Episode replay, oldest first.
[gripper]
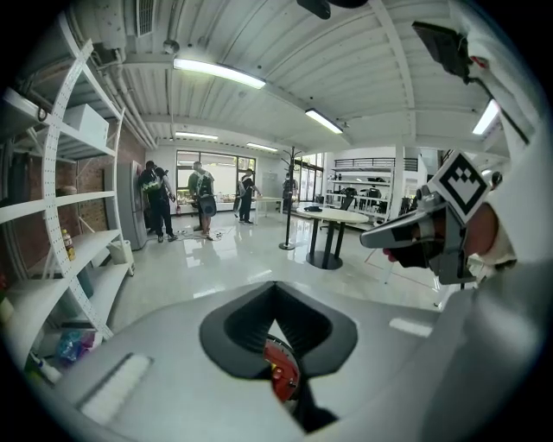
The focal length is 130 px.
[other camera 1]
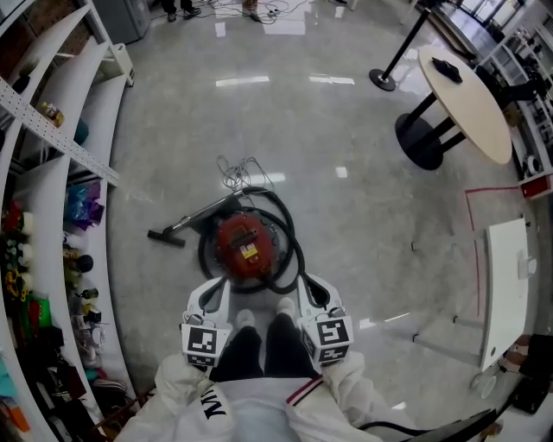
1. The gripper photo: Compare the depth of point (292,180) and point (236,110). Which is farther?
Point (236,110).
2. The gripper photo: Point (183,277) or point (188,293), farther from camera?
Point (183,277).
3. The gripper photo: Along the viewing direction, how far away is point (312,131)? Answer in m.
3.31 meters.
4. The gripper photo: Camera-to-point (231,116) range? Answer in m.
2.65 meters.
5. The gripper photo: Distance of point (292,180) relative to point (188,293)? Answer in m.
2.04 meters.
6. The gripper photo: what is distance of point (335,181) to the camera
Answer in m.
3.76 meters.
